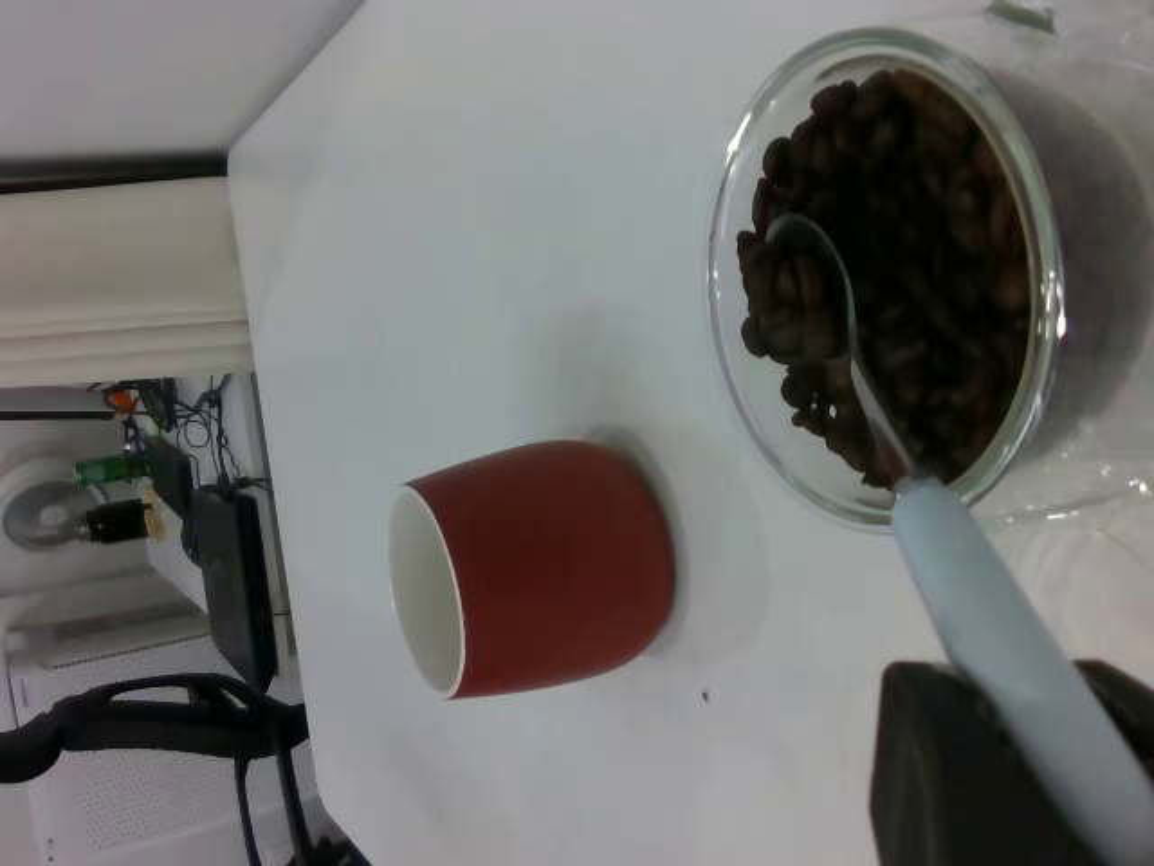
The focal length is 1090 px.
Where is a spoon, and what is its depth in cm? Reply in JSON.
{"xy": [1079, 767], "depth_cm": 11.3}
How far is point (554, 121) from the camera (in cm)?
43.9
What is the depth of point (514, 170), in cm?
47.6
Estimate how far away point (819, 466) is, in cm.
23.2
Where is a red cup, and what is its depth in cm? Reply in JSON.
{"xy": [531, 554], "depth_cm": 37.9}
